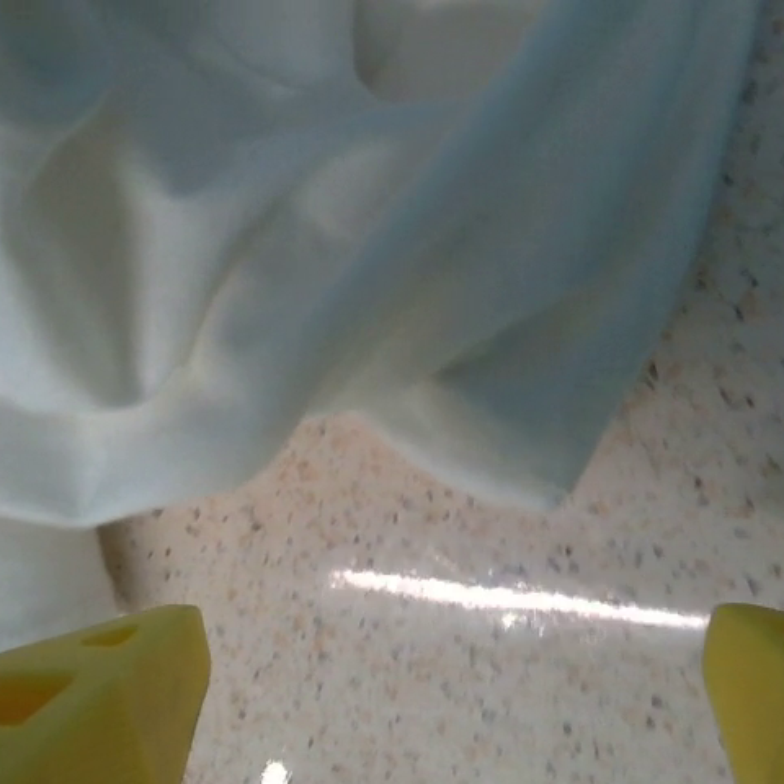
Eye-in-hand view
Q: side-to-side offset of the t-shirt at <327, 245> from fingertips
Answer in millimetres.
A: left 21
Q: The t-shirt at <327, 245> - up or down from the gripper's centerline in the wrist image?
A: up
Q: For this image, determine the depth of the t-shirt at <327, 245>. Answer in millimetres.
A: 106
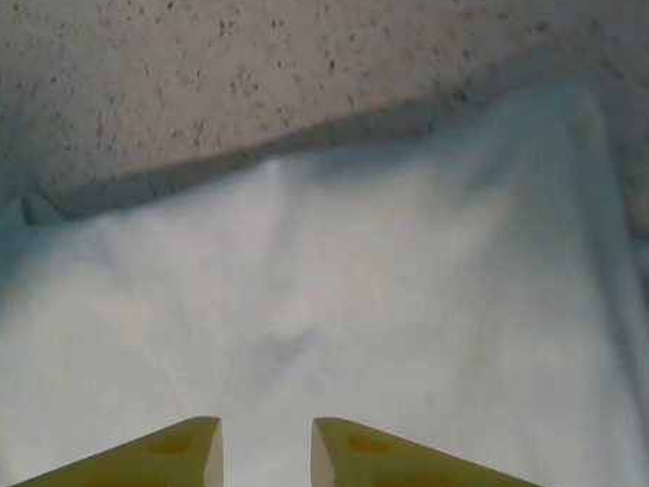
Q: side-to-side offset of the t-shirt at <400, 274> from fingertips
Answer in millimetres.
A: right 44
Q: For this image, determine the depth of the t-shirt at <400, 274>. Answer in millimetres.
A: 182
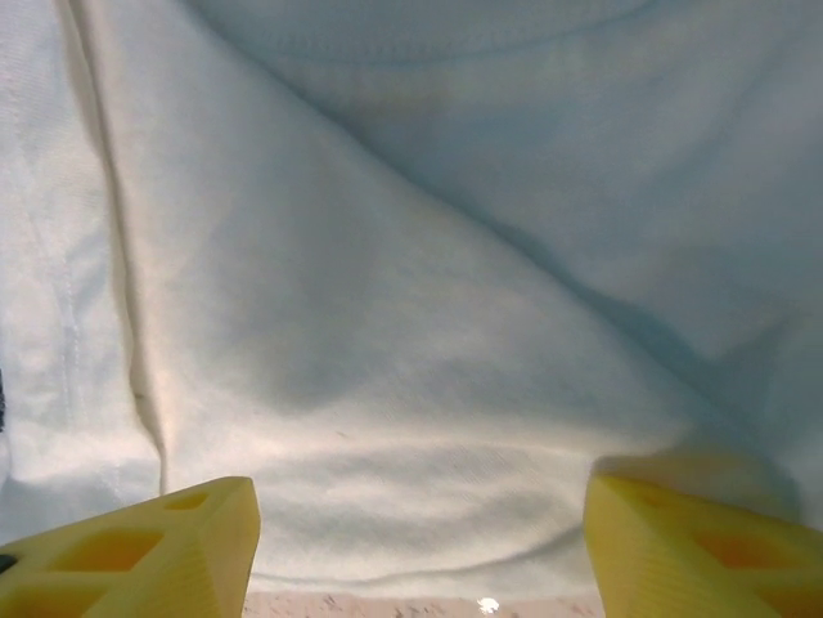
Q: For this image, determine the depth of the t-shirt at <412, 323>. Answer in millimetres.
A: 93
